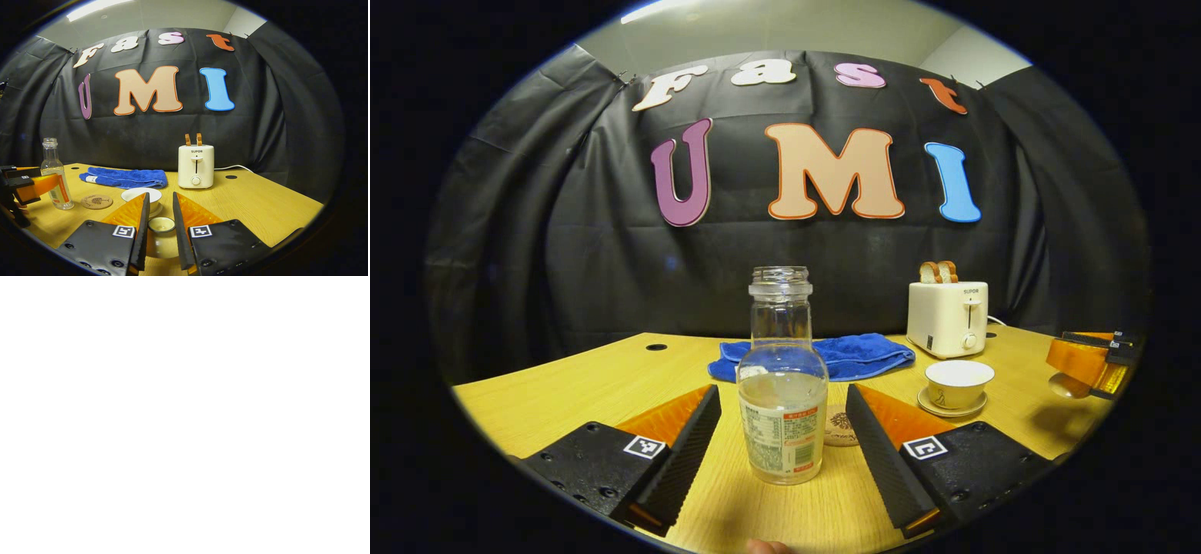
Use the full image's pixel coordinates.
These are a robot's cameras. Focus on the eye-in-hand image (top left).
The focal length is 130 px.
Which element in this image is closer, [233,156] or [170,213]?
[170,213]

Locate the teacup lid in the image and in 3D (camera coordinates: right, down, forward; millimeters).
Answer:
(161, 226), at (-16, 94, 85)

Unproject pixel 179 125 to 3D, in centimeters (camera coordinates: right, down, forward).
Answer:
(-2.1, -7.1, 61.1)

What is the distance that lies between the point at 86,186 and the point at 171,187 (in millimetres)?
325

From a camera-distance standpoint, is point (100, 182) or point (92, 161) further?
point (92, 161)

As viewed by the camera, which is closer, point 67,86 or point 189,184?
point 189,184

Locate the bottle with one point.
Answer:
(52,160)

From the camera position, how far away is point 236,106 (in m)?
0.604

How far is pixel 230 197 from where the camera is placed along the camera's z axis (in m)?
0.317

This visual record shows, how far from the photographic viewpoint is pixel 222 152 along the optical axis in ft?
2.025

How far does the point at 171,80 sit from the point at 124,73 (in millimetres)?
282

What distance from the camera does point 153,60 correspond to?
23.35 inches

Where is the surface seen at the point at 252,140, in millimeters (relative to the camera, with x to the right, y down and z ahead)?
(386, 13, 605)

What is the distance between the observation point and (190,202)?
4.44 inches

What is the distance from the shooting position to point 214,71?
61.1cm

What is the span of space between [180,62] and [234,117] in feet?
1.548

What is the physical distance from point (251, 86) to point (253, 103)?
0.129m

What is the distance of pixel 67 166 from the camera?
0.487m

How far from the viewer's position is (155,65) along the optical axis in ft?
1.939
